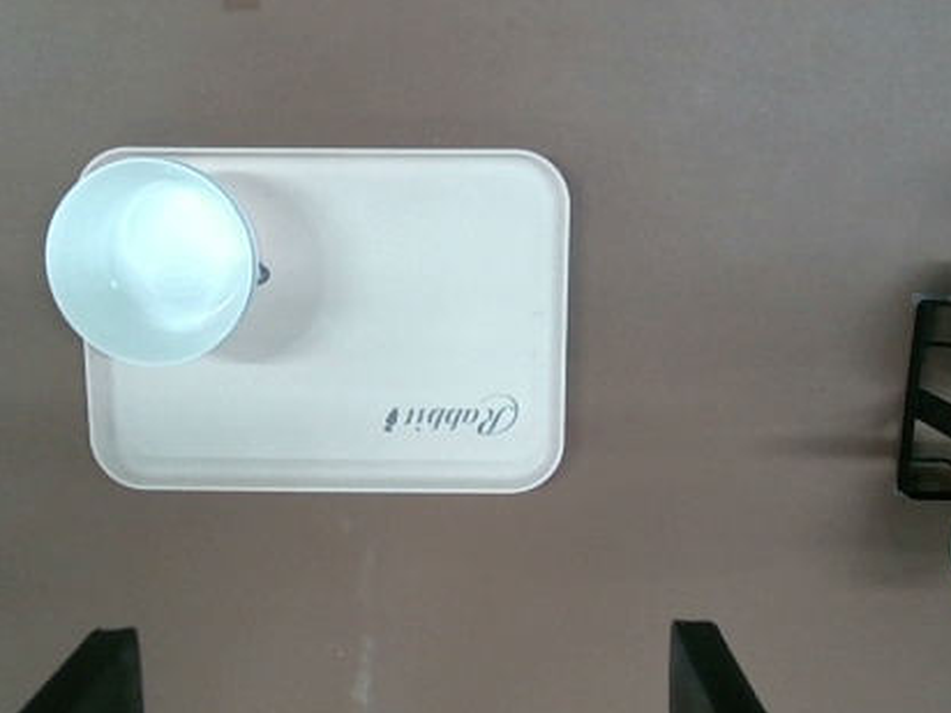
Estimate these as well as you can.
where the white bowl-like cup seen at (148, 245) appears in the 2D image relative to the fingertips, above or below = Above
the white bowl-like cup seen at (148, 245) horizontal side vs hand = Left
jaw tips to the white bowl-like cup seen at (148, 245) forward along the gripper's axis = 39.2 cm
